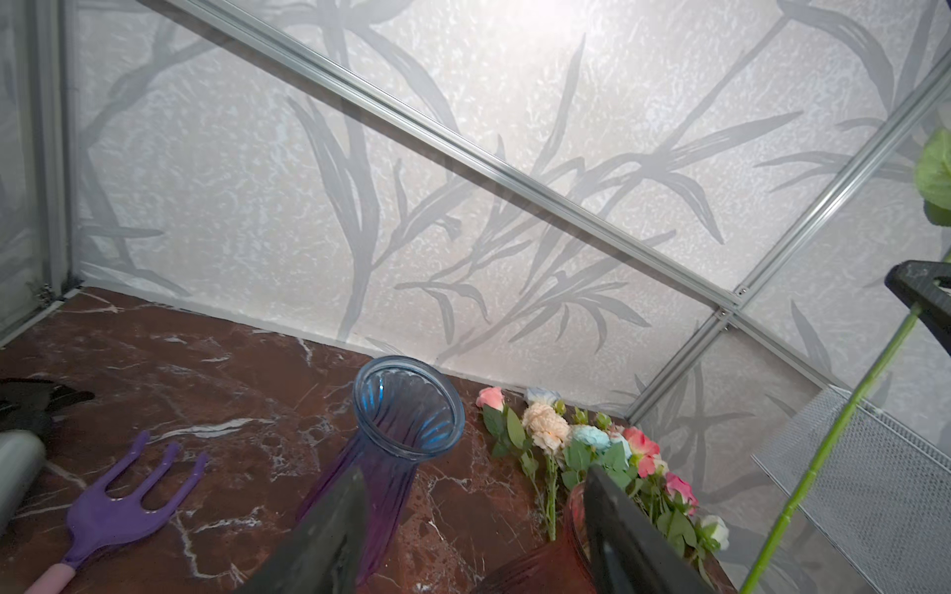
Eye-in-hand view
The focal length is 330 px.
> How far are the pincers' tips from the reddish vase near x=553, y=570? Use a full sentence.
Distance from the claw tips to the reddish vase near x=553, y=570 is estimated at 27.6 centimetres.
> wrist camera: gripper needs up or down to point at the purple hand fork near x=104, y=520? Use a full sentence.
To point straight at the purple hand fork near x=104, y=520, the robot's hand shifts in its camera picture down.
> Find the left/right offset of the purple hand fork near x=104, y=520 relative to the tips of the gripper. Use a full sentence.
The arm's lateral step to align the jaws with the purple hand fork near x=104, y=520 is 32.9 centimetres to the left.
> How much farther forward along the approach axis is the purple hand fork near x=104, y=520 than the fingertips? Use a full sentence.
The remaining forward travel before the fingers are even with the purple hand fork near x=104, y=520 is 11.7 centimetres.
